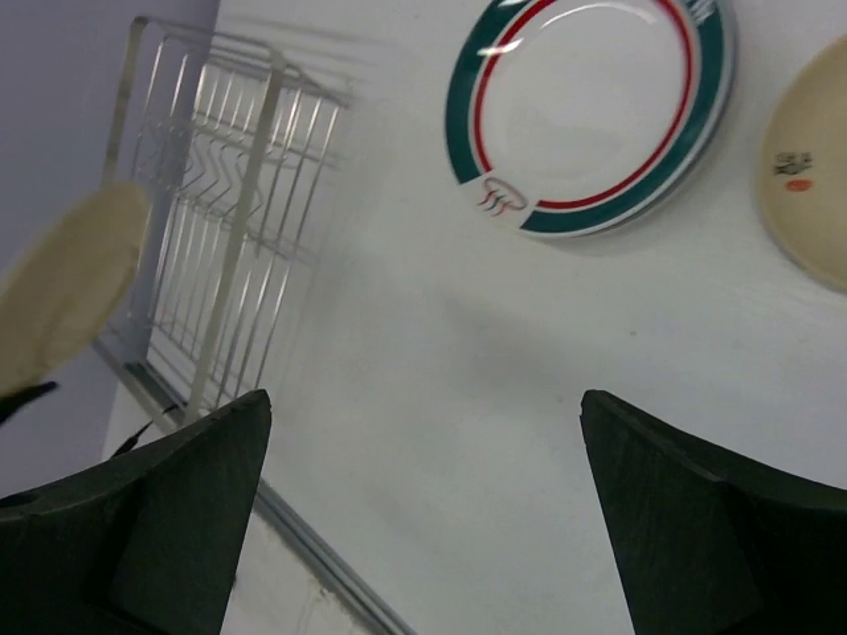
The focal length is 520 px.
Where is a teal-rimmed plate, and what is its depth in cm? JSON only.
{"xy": [589, 113], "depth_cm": 36.5}
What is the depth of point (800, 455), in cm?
30.3
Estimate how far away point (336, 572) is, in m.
0.54
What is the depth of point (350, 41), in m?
0.54
